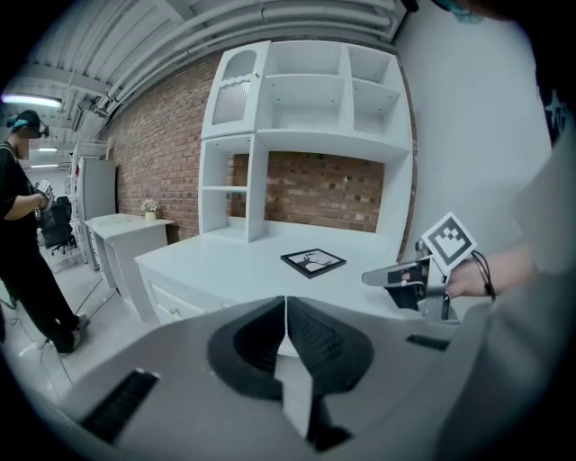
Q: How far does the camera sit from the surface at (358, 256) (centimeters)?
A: 56.6 centimetres
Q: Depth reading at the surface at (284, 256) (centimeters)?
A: 49.1 centimetres
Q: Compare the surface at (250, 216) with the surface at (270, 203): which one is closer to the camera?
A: The surface at (250, 216)
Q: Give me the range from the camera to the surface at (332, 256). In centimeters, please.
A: 52.9 centimetres
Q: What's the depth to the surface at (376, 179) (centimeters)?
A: 74.8 centimetres
